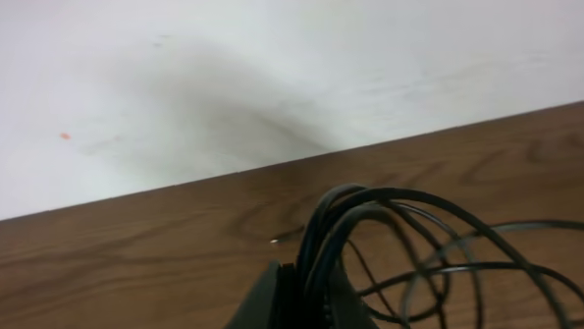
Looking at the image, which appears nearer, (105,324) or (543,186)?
(105,324)

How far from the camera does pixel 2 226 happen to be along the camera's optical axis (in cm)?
53.5

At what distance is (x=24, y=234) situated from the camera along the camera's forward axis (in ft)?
1.726

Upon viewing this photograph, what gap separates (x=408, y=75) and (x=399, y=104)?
0.205 feet

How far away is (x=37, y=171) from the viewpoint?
45.6 centimetres

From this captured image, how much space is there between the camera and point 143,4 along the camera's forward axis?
291 mm

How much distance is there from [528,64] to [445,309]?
392 millimetres

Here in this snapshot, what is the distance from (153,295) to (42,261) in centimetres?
19.2

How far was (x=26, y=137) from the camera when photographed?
15.69 inches

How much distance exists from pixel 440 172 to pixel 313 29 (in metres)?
0.344

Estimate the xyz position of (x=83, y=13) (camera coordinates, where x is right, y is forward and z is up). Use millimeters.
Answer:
(-185, 287, 134)

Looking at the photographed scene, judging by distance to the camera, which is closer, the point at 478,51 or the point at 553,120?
the point at 478,51

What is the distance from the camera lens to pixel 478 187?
525 mm

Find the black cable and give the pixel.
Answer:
(321,252)

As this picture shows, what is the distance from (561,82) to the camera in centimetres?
53.7

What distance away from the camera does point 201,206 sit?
534 mm

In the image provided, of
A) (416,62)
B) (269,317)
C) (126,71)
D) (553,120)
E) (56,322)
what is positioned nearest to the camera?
(269,317)

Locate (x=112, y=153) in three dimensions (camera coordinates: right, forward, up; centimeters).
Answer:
(-25.3, 45.5, 1.5)
